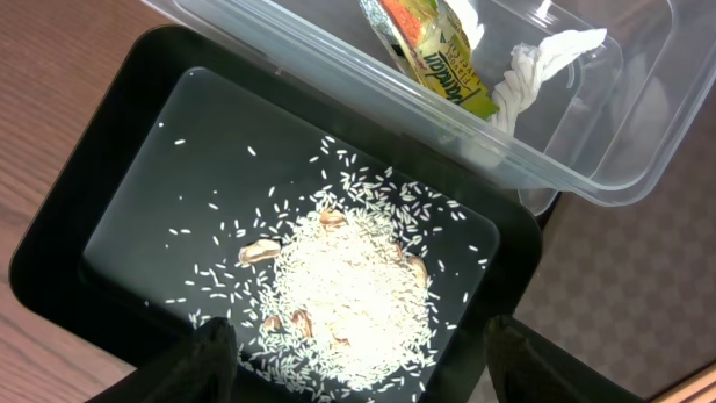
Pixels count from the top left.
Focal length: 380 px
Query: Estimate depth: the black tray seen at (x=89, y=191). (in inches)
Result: About 9.4 inches from the camera.
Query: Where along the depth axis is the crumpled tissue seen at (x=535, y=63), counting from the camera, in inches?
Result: 9.4 inches, roughly.
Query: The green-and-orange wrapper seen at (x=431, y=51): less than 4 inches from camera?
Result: Nope.
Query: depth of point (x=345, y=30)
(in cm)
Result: The depth is 26.5 centimetres.
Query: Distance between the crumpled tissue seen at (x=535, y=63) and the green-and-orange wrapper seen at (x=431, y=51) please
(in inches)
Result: Just about 2.6 inches.
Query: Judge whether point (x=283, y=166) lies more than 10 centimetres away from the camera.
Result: Yep.
